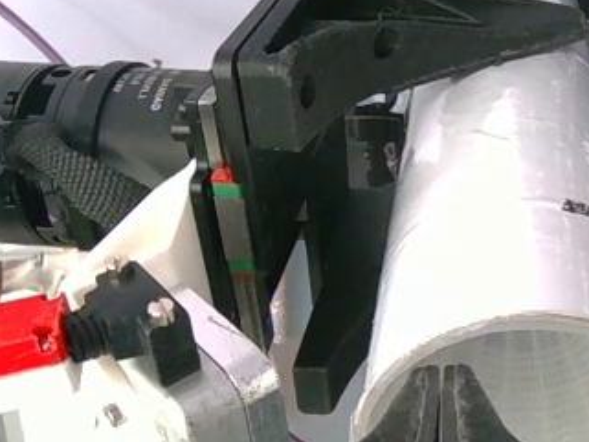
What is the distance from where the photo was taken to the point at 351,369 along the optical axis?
240 mm

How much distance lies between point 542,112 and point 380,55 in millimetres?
44

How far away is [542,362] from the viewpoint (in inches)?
6.76

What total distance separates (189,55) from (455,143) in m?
0.60

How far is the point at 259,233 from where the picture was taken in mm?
206

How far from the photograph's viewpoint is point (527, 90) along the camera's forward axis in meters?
0.21

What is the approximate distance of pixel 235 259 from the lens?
21.1 cm

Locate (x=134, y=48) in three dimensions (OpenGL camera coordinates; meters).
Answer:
(-0.133, 0.149, -0.743)

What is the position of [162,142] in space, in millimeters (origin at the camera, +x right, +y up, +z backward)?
(-34, 21, -228)

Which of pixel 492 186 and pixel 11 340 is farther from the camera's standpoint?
pixel 492 186

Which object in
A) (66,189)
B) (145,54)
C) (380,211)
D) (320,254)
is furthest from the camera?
(145,54)

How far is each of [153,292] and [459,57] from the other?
111 millimetres

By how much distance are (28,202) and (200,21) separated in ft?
1.73

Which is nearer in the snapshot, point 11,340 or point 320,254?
point 11,340

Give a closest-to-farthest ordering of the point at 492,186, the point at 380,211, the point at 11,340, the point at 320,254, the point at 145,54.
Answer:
the point at 11,340
the point at 492,186
the point at 320,254
the point at 380,211
the point at 145,54

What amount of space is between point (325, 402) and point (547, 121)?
4.05 inches

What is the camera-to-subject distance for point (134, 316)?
0.16 metres

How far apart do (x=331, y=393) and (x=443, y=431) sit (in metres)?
0.13

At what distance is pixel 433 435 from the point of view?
0.342 feet

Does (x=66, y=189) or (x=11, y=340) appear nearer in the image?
(x=11, y=340)

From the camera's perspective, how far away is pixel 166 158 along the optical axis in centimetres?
22.8

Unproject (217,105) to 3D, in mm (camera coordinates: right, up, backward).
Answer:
(-16, 26, -192)

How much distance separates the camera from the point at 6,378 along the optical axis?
0.15 meters
